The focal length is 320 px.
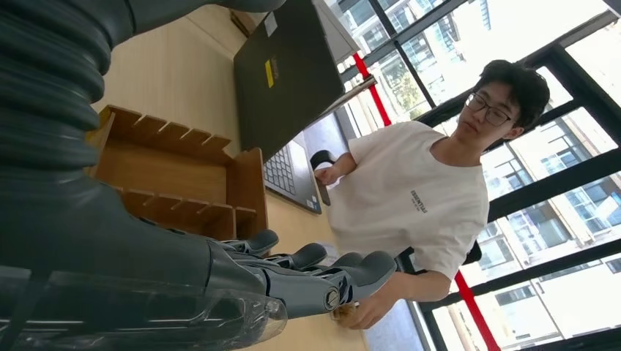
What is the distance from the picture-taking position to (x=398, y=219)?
0.853 m

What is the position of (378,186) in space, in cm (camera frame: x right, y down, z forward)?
(19.7, 1.9, 90.8)

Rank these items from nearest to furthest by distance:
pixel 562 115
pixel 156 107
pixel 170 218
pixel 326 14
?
pixel 170 218
pixel 156 107
pixel 326 14
pixel 562 115

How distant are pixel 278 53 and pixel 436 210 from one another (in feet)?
1.803

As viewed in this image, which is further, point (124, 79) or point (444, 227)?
point (444, 227)

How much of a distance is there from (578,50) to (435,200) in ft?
7.974

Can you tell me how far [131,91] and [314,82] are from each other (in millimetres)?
246

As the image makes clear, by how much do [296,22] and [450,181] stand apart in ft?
1.818

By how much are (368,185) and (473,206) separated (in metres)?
0.280

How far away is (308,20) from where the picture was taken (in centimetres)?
50.7

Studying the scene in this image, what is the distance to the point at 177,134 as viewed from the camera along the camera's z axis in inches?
13.57

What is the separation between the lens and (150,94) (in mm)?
434

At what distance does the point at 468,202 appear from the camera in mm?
793

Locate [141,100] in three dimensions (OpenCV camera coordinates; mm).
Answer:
(-223, -105, 415)

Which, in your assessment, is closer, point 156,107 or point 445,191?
point 156,107

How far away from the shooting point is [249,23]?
2.724 feet

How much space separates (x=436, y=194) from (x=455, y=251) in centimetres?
15.0

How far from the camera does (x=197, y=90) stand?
0.531 meters

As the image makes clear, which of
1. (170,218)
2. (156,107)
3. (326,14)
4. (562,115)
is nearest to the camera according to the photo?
(170,218)

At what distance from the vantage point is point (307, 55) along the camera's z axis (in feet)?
1.605

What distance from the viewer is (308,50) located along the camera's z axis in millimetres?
489

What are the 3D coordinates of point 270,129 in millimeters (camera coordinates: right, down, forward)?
(-63, -81, 511)

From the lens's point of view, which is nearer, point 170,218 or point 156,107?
point 170,218
